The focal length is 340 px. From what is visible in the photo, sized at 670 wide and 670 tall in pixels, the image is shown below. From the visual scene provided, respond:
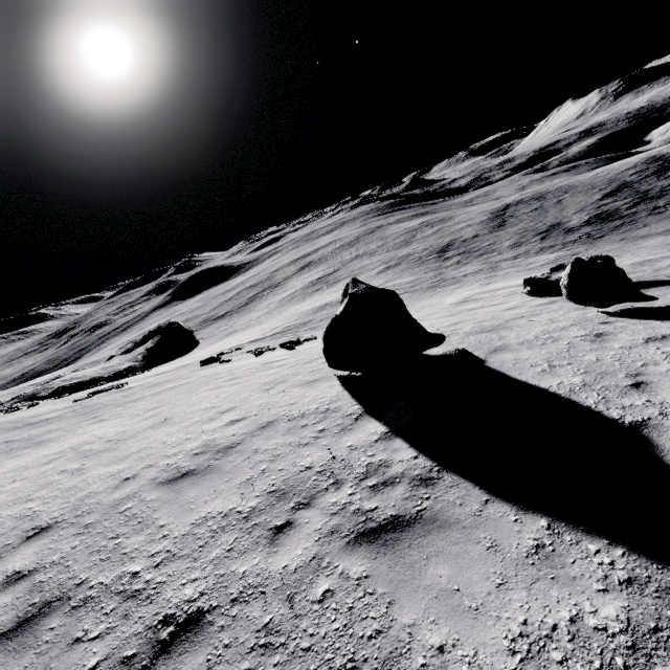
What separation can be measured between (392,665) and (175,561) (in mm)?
2947

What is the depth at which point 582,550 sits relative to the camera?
10.4ft

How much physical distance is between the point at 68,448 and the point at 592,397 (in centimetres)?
1254

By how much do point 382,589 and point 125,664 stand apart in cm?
256

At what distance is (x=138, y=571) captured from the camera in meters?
4.26

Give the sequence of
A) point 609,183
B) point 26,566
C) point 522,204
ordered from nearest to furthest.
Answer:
point 26,566 → point 609,183 → point 522,204

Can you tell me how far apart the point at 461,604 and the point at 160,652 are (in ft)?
9.47

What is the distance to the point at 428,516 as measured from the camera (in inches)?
154

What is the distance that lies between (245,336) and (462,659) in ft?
100

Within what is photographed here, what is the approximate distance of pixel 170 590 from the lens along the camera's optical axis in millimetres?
3854

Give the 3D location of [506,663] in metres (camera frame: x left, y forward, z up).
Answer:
(-1.29, 2.53, -2.48)

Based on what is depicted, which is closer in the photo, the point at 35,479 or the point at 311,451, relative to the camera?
the point at 311,451

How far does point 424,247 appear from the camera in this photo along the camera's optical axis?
48.1 meters

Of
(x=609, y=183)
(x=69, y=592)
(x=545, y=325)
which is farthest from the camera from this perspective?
(x=609, y=183)

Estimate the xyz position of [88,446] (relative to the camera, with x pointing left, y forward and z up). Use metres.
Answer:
(6.77, 9.20, -3.06)

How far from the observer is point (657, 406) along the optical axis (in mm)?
4734

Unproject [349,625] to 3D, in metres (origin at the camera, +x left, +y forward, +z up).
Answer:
(-0.13, 3.04, -2.64)

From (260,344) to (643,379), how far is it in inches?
828

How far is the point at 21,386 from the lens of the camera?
64.2 m

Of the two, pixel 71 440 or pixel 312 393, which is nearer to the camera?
pixel 312 393

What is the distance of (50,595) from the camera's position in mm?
4258

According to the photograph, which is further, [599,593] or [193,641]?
[193,641]

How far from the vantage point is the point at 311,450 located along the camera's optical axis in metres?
5.91
